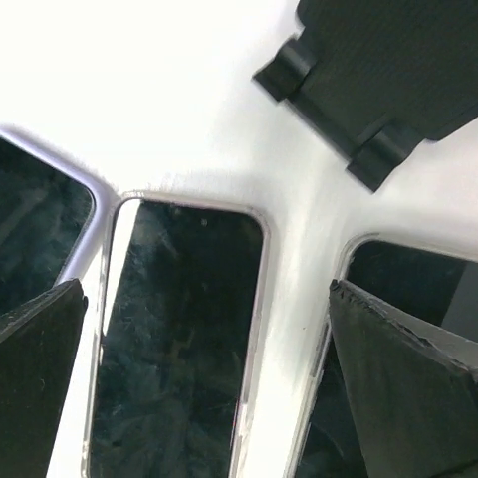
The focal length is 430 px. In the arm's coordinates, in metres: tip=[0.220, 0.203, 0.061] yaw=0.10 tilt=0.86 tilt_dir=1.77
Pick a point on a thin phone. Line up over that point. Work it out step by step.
Thin phone: at (8, 241)
Going straight down, the gripper lands at: (217, 273)
Offset right in the picture: about -0.099 m
Offset up in the picture: about 0.014 m
Picture right, in the arm's axes = (cos(yaw), sin(yaw)) = (cos(0.10), sin(0.10)) = (0.995, 0.100)
Picture up, in the arm's axes = (-sin(yaw), cos(yaw)) = (-0.100, 0.995)
Move = offset right * picture right + offset up * picture up = -0.099 * (0.995, 0.100) + 0.014 * (-0.100, 0.995) = (-0.100, 0.004) m
Target = tip + move = (0.220, 0.203) + (-0.100, 0.004) = (0.120, 0.207) m
Distance to move = sqrt((-0.100)^2 + 0.004^2) = 0.100 m
Lined up to begin with (within 0.02 m)? 0.100 >= 0.02, so no
